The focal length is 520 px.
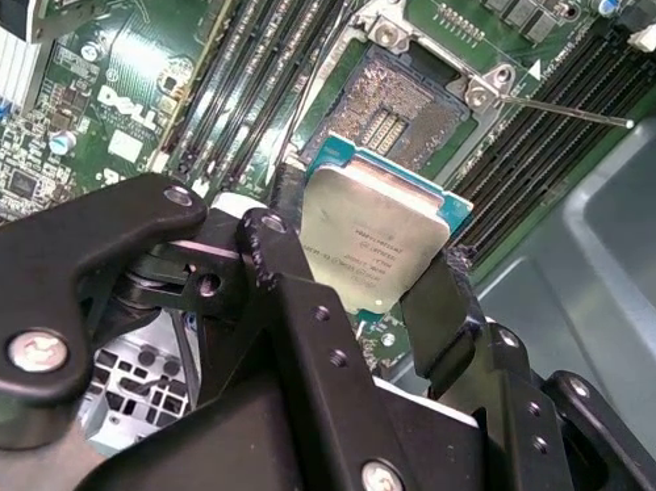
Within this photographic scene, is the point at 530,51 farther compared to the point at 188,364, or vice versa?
the point at 188,364

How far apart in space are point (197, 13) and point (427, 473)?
7.58 inches

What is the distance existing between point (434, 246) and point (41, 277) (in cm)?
10.7

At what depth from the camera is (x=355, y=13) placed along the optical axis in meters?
0.20

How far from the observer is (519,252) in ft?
0.84

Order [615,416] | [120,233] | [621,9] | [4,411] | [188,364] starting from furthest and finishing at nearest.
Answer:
[188,364], [621,9], [615,416], [120,233], [4,411]

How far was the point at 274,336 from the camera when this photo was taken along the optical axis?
86 millimetres

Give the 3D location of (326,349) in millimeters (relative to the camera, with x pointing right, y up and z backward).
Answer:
(0, -16, -79)

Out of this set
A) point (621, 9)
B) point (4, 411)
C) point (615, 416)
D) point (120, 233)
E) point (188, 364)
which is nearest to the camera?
point (4, 411)

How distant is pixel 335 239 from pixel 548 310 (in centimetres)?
12.2

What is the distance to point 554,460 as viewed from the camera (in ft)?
0.28

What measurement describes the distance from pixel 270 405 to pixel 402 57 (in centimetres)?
17.4

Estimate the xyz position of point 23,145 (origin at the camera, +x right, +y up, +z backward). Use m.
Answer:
(-0.140, 0.046, -0.238)

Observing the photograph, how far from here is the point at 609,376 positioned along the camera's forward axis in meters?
0.18

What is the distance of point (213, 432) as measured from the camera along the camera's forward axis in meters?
0.07

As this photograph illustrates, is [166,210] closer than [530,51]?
Yes

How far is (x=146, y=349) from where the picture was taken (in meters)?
0.32

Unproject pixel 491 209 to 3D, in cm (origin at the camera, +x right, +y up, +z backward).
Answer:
(7.7, 1.7, -24.7)

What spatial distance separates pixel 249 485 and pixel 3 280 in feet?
0.14

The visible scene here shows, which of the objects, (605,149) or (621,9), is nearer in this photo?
(621,9)

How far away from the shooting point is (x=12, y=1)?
0.14 m

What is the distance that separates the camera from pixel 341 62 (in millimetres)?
214
